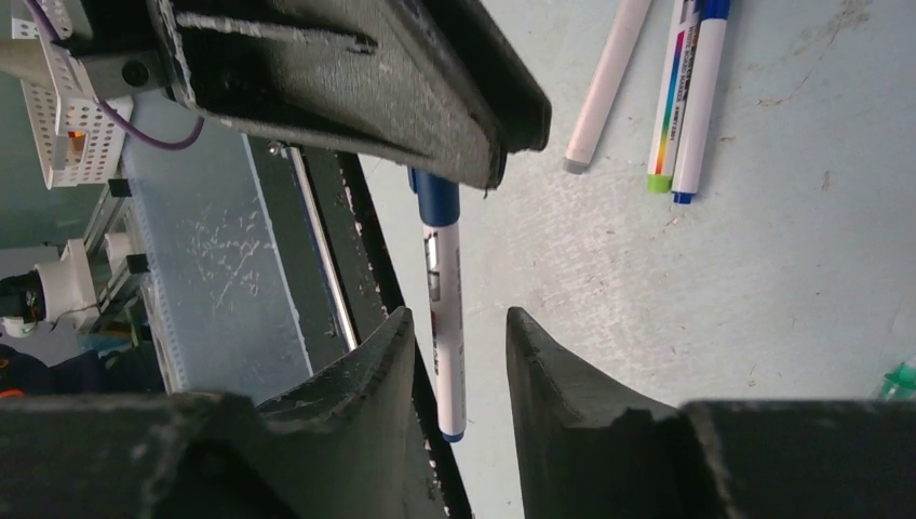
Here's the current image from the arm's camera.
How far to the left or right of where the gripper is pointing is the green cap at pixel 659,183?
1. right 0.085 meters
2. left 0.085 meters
1
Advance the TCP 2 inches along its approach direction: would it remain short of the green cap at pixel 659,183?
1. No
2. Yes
2
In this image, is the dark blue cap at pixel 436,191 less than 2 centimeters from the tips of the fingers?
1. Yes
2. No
2
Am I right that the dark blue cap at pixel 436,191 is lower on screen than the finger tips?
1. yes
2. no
2
